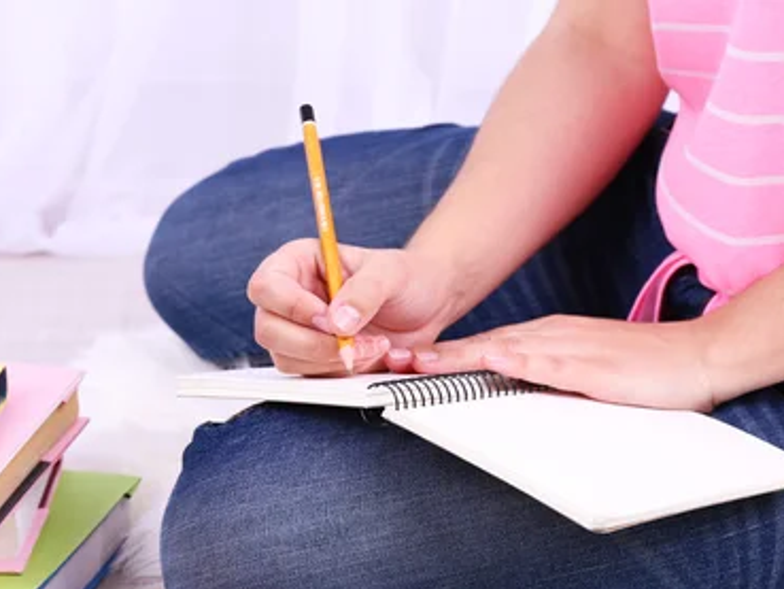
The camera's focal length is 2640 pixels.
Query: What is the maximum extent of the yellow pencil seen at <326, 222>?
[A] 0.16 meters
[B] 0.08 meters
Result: [A] 0.16 meters
